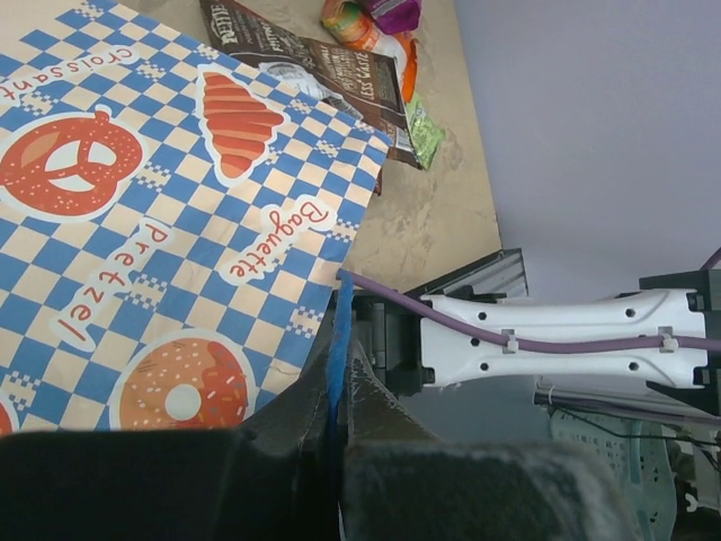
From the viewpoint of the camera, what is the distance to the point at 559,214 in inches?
31.48

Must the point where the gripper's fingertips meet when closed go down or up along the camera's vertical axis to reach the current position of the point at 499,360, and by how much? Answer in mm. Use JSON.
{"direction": "down", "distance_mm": 32}

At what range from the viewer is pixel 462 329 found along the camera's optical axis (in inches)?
11.37

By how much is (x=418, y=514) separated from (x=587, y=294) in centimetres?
87.2

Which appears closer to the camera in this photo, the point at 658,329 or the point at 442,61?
the point at 658,329

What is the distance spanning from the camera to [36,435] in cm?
3.2

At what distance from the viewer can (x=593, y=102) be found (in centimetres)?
71.0

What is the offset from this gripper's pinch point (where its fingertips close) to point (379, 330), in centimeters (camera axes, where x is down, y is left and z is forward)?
(1.4, -1.7, 15.3)

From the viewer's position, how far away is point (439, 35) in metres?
0.75

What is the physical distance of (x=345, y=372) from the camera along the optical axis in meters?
0.11

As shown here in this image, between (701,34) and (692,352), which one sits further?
(701,34)

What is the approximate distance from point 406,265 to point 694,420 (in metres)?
0.53

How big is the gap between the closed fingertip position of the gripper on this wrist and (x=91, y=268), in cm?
10.3

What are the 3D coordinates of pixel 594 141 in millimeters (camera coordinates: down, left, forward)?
(-221, -380, 724)

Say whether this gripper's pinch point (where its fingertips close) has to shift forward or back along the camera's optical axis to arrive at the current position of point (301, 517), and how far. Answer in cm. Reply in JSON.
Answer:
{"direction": "back", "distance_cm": 9.0}

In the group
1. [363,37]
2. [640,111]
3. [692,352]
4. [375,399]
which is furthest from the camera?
[640,111]

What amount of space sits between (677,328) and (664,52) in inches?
22.02

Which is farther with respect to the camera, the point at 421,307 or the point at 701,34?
the point at 701,34

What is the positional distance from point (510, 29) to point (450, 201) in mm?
334

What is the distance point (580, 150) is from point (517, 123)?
0.13m

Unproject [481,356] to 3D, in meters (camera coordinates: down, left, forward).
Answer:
(0.055, -0.077, 0.291)

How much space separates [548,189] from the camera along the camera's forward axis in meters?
0.80

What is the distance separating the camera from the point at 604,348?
276mm

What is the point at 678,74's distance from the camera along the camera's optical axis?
62.4 cm

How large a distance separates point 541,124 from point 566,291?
0.31 m

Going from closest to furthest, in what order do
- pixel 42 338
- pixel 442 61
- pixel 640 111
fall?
pixel 42 338, pixel 640 111, pixel 442 61

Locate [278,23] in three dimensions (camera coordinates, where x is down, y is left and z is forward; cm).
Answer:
(-30.0, 10.4, 52.0)
